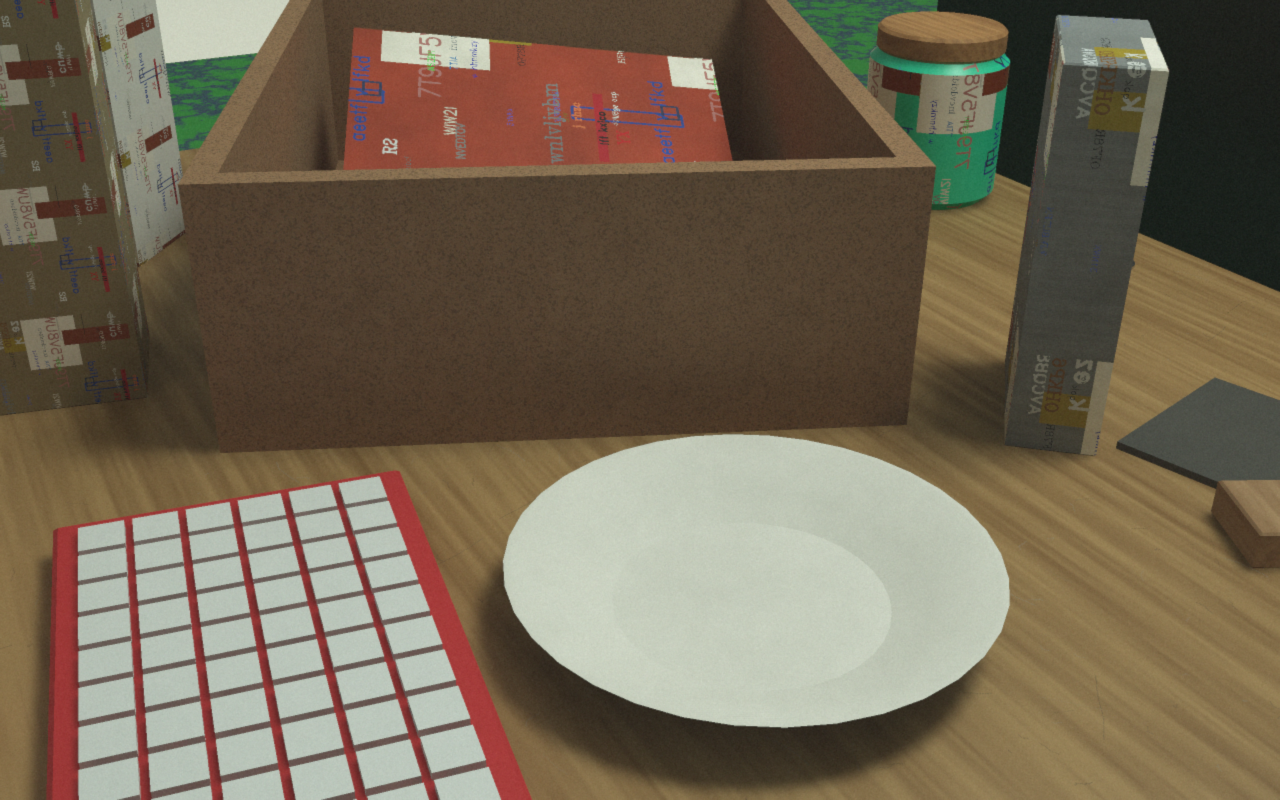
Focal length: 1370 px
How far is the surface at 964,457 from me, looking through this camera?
23.1 inches
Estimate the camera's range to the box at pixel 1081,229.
21.4 inches
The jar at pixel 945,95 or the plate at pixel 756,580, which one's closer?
The plate
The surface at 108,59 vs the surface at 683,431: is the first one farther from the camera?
Yes
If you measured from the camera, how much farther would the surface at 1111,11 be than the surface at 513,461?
19.1 inches
